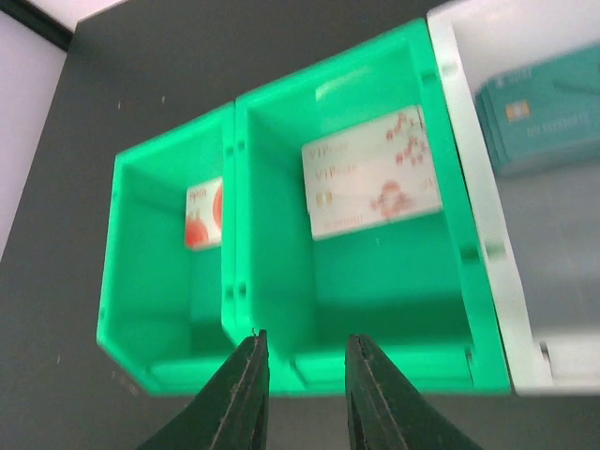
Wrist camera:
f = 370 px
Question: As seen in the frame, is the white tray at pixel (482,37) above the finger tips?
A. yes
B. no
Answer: A

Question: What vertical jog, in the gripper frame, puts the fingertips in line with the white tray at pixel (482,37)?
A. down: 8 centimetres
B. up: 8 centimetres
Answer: B

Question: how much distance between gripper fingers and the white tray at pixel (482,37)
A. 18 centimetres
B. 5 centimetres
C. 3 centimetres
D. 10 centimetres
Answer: A

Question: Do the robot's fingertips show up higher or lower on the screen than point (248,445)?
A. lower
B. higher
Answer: B

